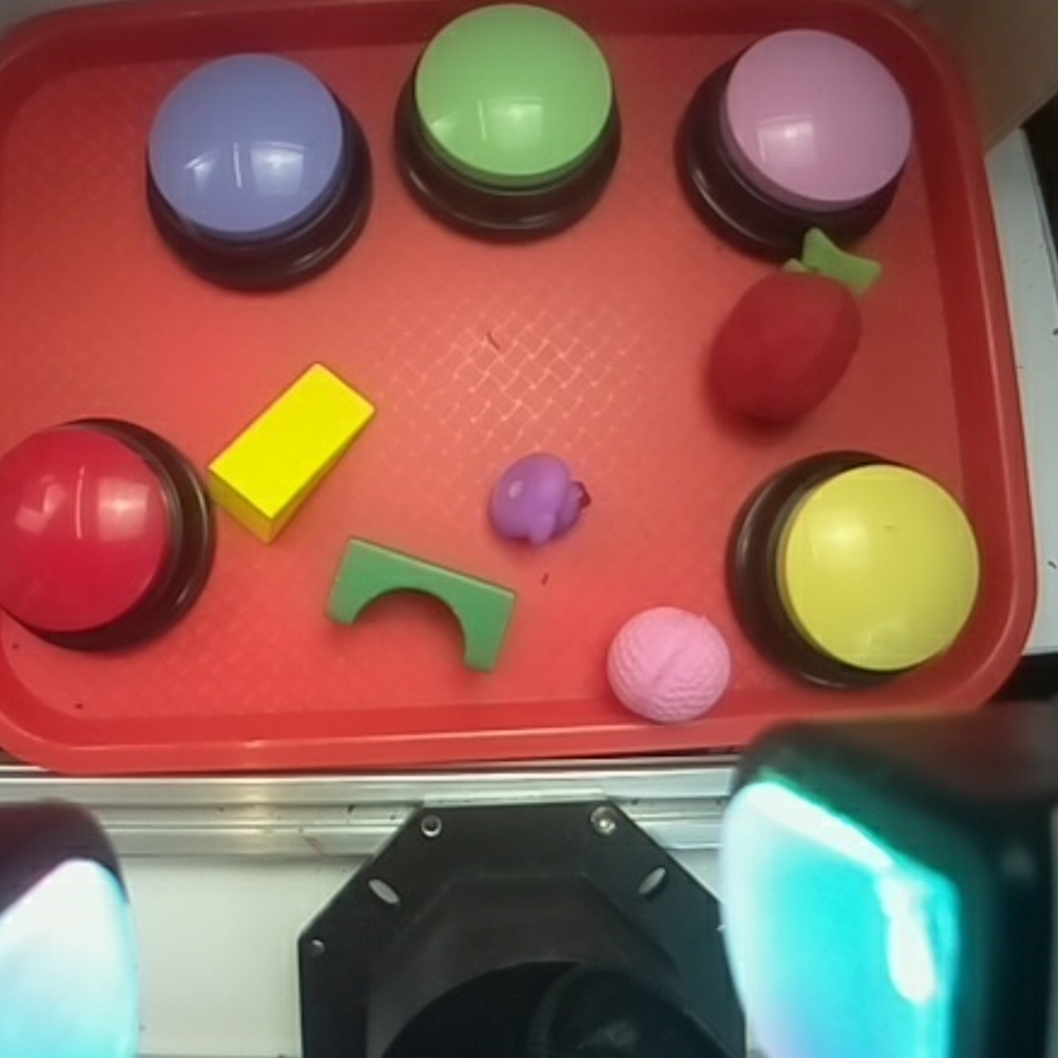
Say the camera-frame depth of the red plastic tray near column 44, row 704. The red plastic tray near column 44, row 704 appears at a camera distance of 29.3 centimetres.
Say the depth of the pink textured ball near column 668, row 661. The pink textured ball near column 668, row 661 appears at a camera distance of 26.9 centimetres.
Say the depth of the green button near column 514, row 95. The green button near column 514, row 95 appears at a camera distance of 27.5 centimetres.
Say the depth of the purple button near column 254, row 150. The purple button near column 254, row 150 appears at a camera distance of 27.3 centimetres.
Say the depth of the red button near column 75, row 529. The red button near column 75, row 529 appears at a camera distance of 26.7 centimetres.
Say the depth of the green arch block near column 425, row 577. The green arch block near column 425, row 577 appears at a camera distance of 27.1 centimetres.
